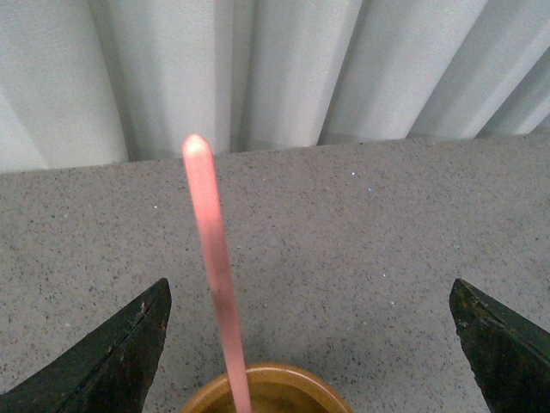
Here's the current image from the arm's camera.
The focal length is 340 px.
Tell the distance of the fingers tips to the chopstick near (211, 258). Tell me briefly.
2.8 cm, roughly.
